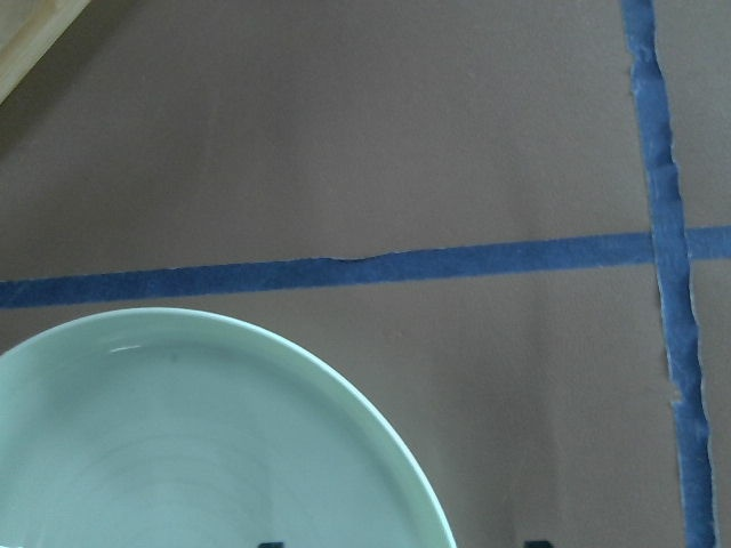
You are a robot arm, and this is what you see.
Question: Tell me the distance from the viewpoint to the surface at (509, 54). Answer in a sentence.
Answer: It's roughly 18.2 cm from the lens.

Question: Check whether the distance from the camera to the surface at (466, 420) exceeds 30 cm. Reply YES or NO.
Answer: NO

Question: The surface at (464, 393) — depth? Answer in a sentence.
Answer: That's 17.3 cm.

Question: In the actual world, the surface at (268, 497) is how far from the surface at (464, 393)? Tell me briefly.
Answer: Best guess: 7.3 cm.

Question: What's the range from the camera to the surface at (432, 436)? Tell me briefly.
Answer: 17.3 cm, roughly.

Question: Say the depth of the surface at (395, 239). Tell me briefly.
Answer: 18.0 cm from the camera.

Question: Could you estimate how far the surface at (268, 497) is from the camera? Tell me briefly.
Answer: 17.6 cm, roughly.

